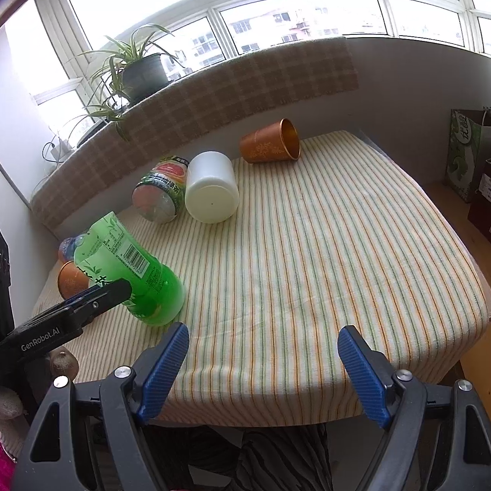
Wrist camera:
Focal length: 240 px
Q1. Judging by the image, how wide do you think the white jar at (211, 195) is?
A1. approx. 0.063 m

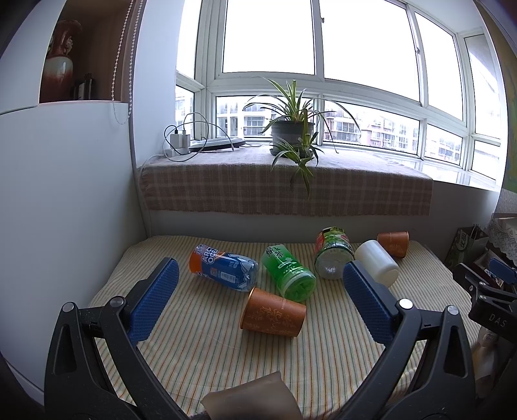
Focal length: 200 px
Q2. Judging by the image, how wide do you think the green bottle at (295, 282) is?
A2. approx. 0.055 m

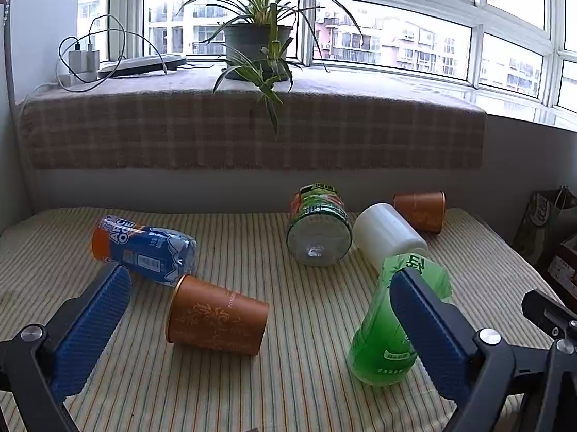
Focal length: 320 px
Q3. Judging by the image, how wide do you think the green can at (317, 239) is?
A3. approx. 0.074 m

